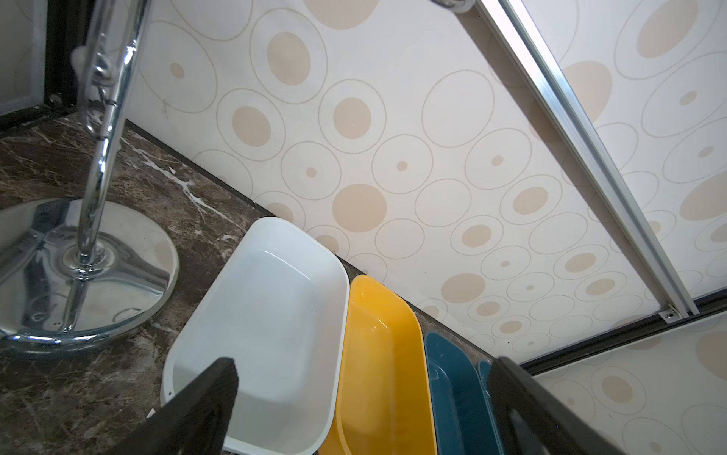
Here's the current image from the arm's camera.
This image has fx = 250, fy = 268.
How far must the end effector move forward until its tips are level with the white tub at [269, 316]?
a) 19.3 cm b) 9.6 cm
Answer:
a) 19.3 cm
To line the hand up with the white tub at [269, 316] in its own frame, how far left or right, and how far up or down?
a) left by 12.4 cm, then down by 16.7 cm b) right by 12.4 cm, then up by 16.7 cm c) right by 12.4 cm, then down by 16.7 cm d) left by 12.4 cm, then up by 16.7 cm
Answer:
a) left by 12.4 cm, then down by 16.7 cm
